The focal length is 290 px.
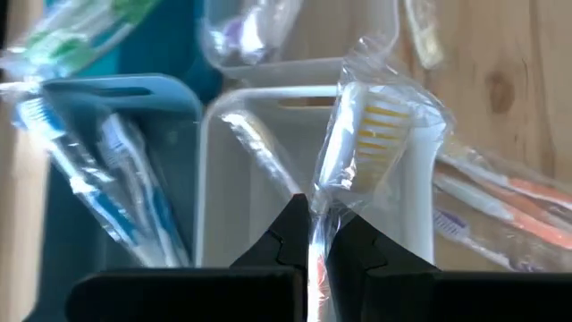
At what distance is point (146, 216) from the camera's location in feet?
0.734

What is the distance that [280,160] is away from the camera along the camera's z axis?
0.183 meters

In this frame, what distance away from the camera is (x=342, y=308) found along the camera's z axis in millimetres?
73

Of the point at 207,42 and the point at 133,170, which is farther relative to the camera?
the point at 133,170

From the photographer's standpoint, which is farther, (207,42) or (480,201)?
(480,201)

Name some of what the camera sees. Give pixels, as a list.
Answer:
- wrapped toothbrush [358,134]
- adjoining bin [259,179]

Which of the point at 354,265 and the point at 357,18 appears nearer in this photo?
the point at 354,265

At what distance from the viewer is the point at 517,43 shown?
224 millimetres

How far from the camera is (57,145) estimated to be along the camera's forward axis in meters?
0.200

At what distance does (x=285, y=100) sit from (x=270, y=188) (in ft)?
0.280

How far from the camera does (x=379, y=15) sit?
0.242 meters

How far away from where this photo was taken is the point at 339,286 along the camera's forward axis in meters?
0.076

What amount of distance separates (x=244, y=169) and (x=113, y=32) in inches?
5.59

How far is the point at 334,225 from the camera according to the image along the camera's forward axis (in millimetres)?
80

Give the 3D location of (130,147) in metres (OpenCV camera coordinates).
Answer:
(-0.127, -0.013, 0.231)

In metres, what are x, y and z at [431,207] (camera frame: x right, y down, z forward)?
(0.086, 0.026, 0.172)

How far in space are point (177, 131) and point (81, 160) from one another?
0.074 m

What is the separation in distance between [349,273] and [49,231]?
25.0 centimetres
